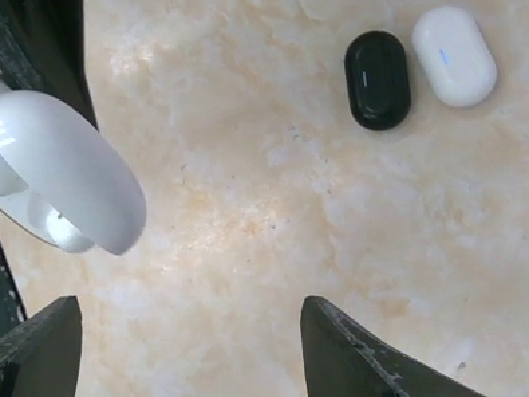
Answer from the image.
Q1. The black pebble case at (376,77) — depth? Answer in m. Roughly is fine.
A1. 0.38 m from the camera.

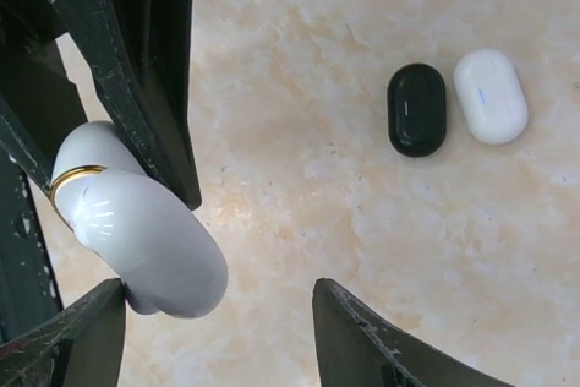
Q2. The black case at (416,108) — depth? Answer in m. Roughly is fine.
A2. 0.37 m from the camera.

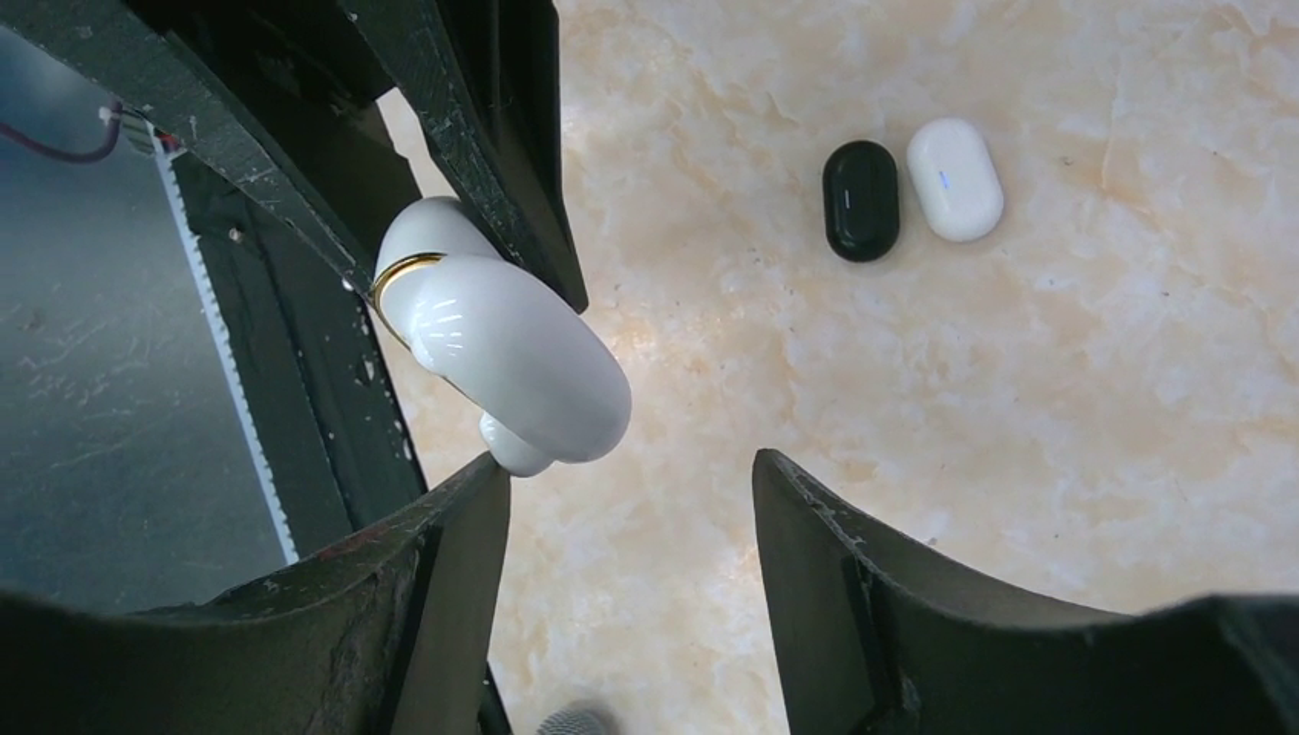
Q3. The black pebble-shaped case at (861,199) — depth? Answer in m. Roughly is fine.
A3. 0.36 m from the camera.

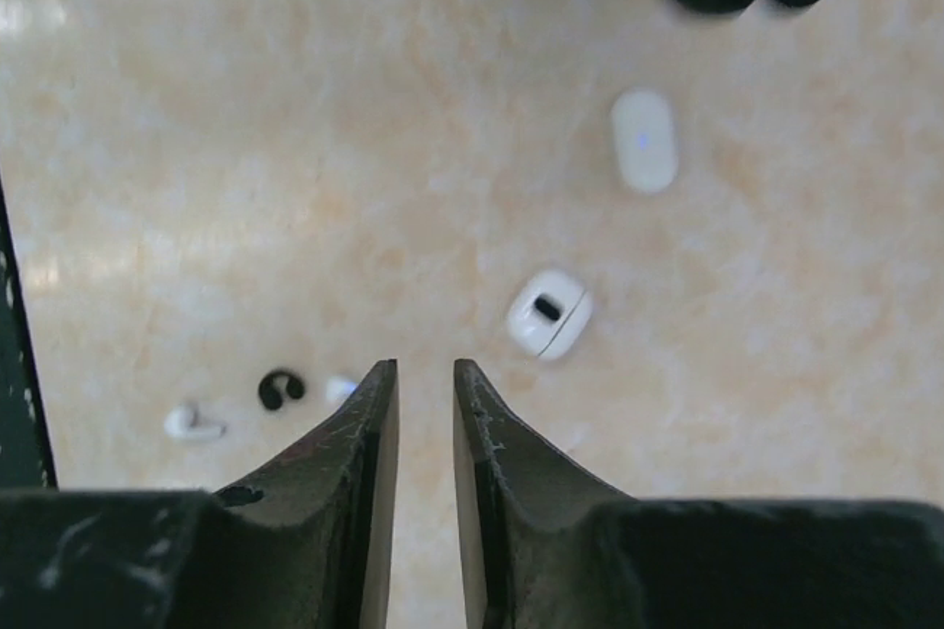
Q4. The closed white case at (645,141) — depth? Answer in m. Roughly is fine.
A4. 0.39 m from the camera.

